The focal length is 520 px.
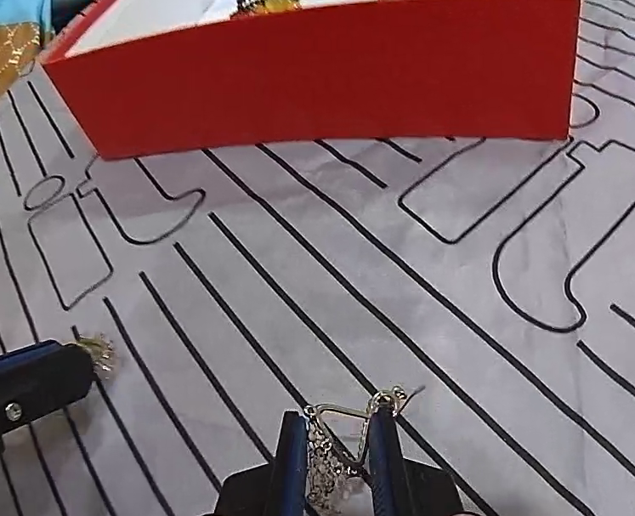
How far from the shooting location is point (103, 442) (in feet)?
0.547

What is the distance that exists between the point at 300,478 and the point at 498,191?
0.135 meters

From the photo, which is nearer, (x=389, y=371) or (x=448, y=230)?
(x=389, y=371)

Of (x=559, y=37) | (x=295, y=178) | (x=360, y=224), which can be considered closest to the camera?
(x=559, y=37)

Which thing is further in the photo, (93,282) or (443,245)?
(93,282)

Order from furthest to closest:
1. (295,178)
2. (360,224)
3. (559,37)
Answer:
(295,178)
(360,224)
(559,37)

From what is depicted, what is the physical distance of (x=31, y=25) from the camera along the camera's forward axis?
0.425 m

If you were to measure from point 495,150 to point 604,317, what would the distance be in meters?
0.082

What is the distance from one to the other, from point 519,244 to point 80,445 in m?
0.172

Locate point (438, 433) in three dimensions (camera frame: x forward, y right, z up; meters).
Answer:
(0.143, 0.035, -0.050)

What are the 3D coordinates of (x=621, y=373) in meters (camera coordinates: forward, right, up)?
(0.137, 0.092, -0.034)

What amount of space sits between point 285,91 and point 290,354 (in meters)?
0.105

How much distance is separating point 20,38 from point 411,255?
460 millimetres

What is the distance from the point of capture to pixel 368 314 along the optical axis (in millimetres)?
172

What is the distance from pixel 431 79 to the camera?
0.187 meters

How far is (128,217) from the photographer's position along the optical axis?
0.229 meters

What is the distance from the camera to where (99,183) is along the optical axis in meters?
0.253

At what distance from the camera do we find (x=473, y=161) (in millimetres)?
198

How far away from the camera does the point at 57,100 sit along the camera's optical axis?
32.5cm

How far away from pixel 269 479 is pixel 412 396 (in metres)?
0.071

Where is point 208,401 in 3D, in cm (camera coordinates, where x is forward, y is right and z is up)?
(16.7, -3.6, -4.7)

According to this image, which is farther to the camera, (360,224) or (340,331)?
(360,224)

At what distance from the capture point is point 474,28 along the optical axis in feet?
0.536
